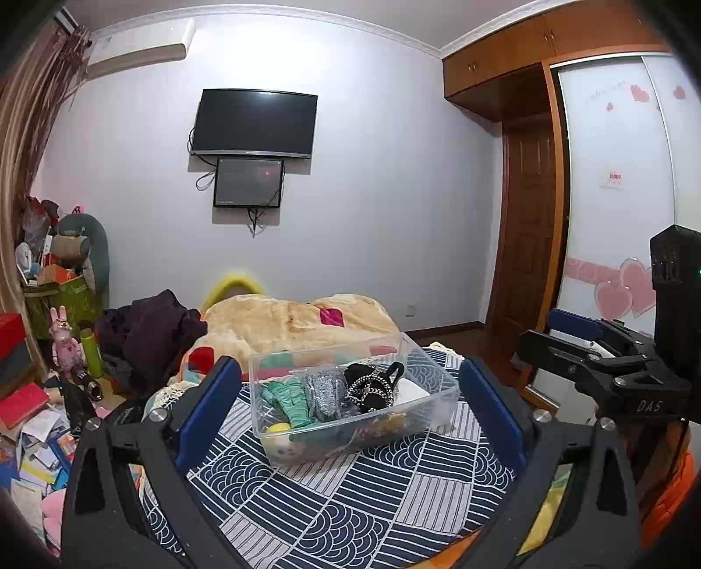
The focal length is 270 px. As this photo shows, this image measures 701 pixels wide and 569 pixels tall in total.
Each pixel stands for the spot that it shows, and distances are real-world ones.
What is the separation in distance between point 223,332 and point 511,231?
2337mm

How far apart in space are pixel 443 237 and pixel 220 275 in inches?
66.50

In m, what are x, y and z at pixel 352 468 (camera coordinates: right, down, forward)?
(0.001, 0.222, 0.269)

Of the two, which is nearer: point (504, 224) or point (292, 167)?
point (292, 167)

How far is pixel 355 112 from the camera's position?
5.201 feet

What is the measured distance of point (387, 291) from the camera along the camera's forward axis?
2.009 m

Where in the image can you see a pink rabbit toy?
(63, 339)

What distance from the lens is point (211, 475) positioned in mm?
231

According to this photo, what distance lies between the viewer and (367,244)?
1853 millimetres

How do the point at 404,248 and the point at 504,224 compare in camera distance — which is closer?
the point at 404,248

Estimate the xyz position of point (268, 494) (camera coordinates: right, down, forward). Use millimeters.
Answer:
(-93, 237, 222)

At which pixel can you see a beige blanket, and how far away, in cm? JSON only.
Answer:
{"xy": [302, 321], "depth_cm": 88.5}

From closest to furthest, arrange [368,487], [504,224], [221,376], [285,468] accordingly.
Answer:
[221,376] → [368,487] → [285,468] → [504,224]

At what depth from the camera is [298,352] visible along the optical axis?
401 mm

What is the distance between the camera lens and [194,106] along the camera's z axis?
46.78 inches

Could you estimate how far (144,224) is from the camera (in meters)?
1.259

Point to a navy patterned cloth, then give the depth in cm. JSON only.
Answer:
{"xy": [350, 504], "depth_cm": 21.9}

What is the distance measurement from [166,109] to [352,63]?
1321mm

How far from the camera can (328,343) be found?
2.568 feet

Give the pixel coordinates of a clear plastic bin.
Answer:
(431,409)

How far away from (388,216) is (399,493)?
1.793 metres
